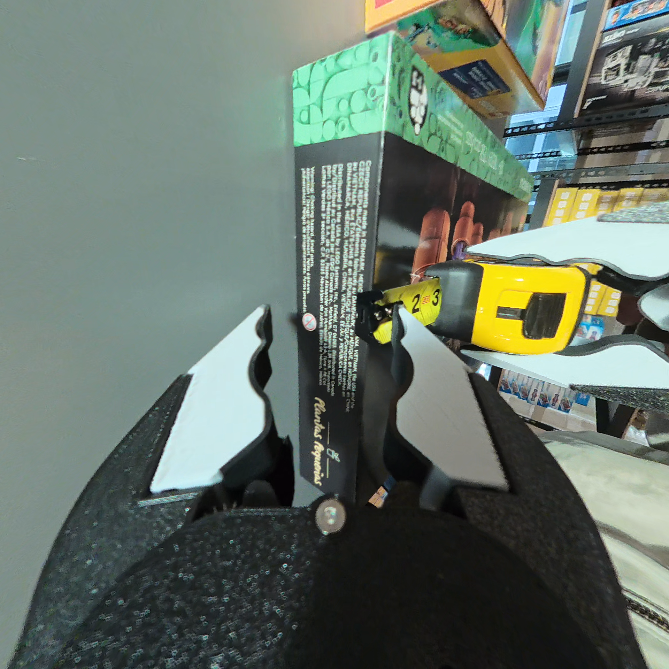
distance from the spot at pixel column 14, row 518 to the spot at pixel column 620, row 105? [centimetres] -> 177.1 centimeters
Find the depth of the spot at pixel column 594, row 104. [centimetres] -> 108.5 centimeters
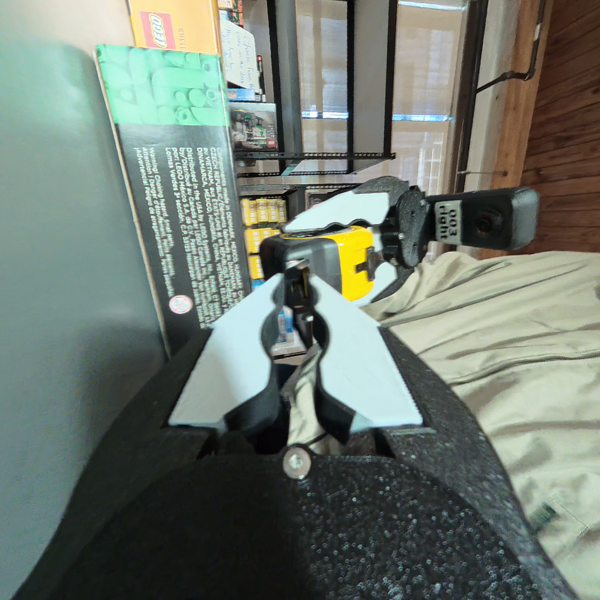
distance from the spot at pixel column 513, row 102 to the spot at pixel column 286, row 317? [centimetres] -> 276.1 centimeters
Find the depth of the spot at pixel column 564, row 260. [centimetres] -> 36.5 centimeters
